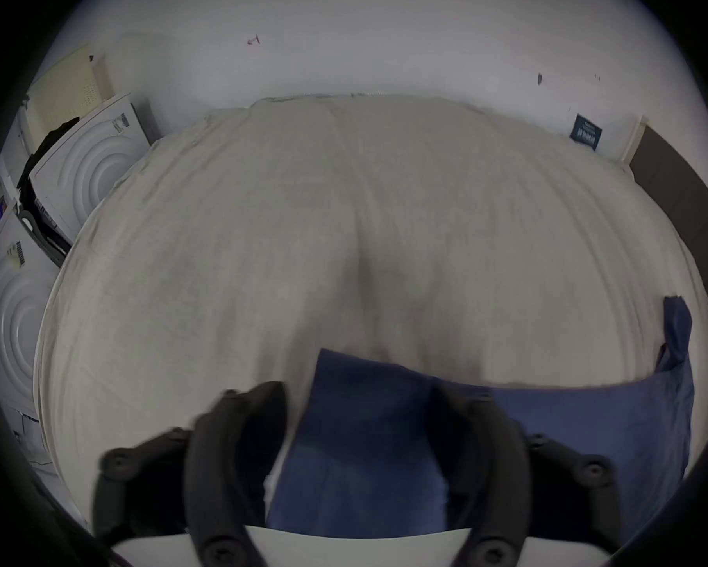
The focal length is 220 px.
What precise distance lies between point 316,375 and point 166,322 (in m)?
0.134

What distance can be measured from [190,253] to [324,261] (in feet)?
0.443

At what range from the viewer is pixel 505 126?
0.360m

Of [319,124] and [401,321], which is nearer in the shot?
[401,321]

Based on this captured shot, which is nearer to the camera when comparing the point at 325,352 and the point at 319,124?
the point at 325,352

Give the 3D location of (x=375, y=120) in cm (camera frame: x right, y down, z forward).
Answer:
(3.5, -28.0, 31.5)

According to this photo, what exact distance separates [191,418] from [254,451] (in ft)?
0.270

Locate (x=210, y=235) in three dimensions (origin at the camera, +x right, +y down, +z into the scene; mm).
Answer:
(-137, -46, 181)

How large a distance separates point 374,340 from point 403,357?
0.062 feet

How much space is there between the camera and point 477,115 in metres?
0.390

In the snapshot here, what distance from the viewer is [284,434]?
96mm

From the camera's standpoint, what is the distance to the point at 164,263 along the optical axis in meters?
0.170

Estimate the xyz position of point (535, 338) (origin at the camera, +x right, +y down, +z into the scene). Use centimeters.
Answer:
(12.2, 3.7, 11.5)

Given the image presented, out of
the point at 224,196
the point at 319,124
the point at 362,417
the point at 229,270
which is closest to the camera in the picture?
the point at 362,417

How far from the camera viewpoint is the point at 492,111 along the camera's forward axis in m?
0.462

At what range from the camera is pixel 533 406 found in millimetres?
98

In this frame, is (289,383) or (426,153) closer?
(289,383)

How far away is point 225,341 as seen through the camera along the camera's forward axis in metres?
0.128

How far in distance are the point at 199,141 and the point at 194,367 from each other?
0.546 m

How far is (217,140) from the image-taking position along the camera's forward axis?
1.141 ft

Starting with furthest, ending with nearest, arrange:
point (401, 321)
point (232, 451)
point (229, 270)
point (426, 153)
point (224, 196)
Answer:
point (426, 153) → point (224, 196) → point (229, 270) → point (401, 321) → point (232, 451)

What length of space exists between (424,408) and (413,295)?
6.9 centimetres

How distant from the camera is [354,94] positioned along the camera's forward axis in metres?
0.507
